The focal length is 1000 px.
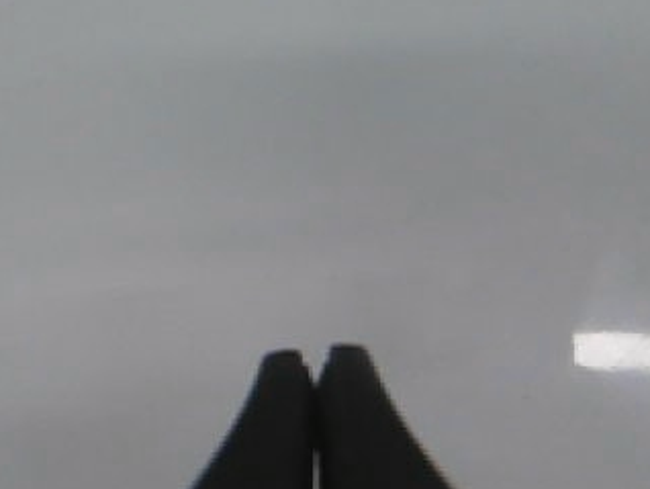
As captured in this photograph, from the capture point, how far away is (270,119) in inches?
7.63

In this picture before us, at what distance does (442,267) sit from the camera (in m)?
0.188

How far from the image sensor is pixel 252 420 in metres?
0.097

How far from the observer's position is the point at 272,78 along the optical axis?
194 mm

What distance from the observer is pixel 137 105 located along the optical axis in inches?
7.79

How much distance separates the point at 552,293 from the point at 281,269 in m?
0.051

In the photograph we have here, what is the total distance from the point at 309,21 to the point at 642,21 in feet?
0.205

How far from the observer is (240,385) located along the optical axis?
7.68 inches

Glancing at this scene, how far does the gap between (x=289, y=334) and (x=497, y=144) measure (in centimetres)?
5.4

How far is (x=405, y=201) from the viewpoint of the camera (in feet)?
0.621

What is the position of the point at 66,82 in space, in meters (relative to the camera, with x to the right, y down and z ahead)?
(-0.052, -0.033, 0.200)

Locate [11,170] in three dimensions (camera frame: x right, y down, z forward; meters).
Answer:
(-0.064, -0.015, 0.202)

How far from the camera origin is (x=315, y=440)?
9.5 centimetres

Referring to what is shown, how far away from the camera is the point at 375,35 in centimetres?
19.0

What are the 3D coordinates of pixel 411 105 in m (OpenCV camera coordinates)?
(0.017, -0.026, 0.189)

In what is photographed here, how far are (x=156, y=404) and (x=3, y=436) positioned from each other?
32mm

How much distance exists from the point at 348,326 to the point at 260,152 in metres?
0.037
